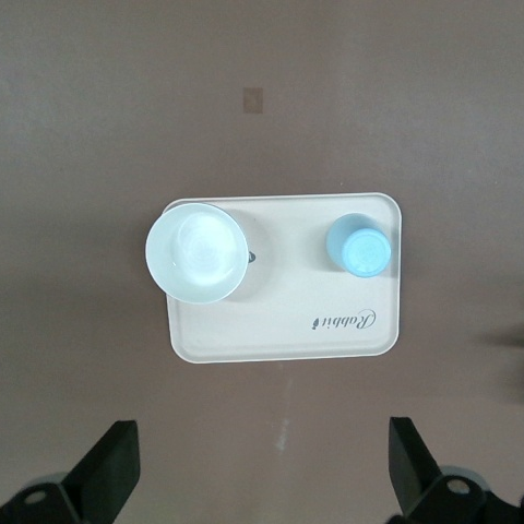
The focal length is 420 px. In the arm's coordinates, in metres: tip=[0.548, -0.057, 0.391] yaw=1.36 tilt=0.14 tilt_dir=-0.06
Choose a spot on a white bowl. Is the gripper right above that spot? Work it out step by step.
White bowl: pixel (195, 242)
Spot straight below the gripper: (277, 246)
Error right in the image ≈ -0.102 m
Error up in the image ≈ 0.011 m
Image right, in the arm's axes = (cos(yaw), sin(yaw)) = (cos(1.36), sin(1.36)) = (0.209, 0.978)
Image up, in the arm's axes = (-sin(yaw), cos(yaw)) = (-0.978, 0.209)
Move = error right * image right + error up * image up = -0.102 * (0.209, 0.978) + 0.011 * (-0.978, 0.209) = (-0.032, -0.097) m
New position = tip + move = (0.548, -0.057) + (-0.032, -0.097) = (0.516, -0.154) m
Length of the move = sqrt((-0.032)^2 + (-0.097)^2) = 0.102 m
Lined up (within 0.02 m)? 0.102 >= 0.02, so no
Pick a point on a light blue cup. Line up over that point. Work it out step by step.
Light blue cup: pixel (358, 246)
Spot straight below the gripper: (277, 246)
Error right in the image ≈ 0.087 m
Error up in the image ≈ 0.017 m
Image right, in the arm's axes = (cos(yaw), sin(yaw)) = (cos(1.36), sin(1.36)) = (0.209, 0.978)
Image up, in the arm's axes = (-sin(yaw), cos(yaw)) = (-0.978, 0.209)
Move = error right * image right + error up * image up = 0.087 * (0.209, 0.978) + 0.017 * (-0.978, 0.209) = (0.002, 0.089) m
New position = tip + move = (0.548, -0.057) + (0.002, 0.089) = (0.550, 0.032) m
Length of the move = sqrt(0.002^2 + 0.089^2) = 0.089 m
Lined up before the move (within 0.02 m)? 0.089 >= 0.02, so no
